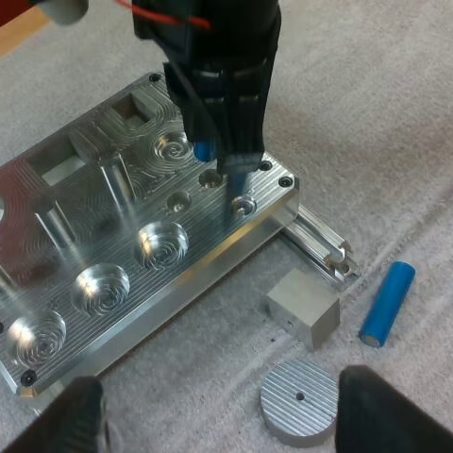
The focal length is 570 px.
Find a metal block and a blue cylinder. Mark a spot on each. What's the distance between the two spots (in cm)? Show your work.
Metal block: at (303, 304), depth ≈ 38.7 cm
Blue cylinder: at (391, 294), depth ≈ 41.0 cm
Offset in the image plane ≈ 6.6 cm
Depth offset = 41.0 - 38.7 = 2.3 cm
Total distance = sqrt(offset in the image plane^2 + depth offset^2) = sqrt(6.6^2 + 2.3^2) = 7.0 cm
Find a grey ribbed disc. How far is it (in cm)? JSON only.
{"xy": [299, 394], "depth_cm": 36.8}
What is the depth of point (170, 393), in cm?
40.6
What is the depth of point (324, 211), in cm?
47.3
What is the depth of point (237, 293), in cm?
44.2
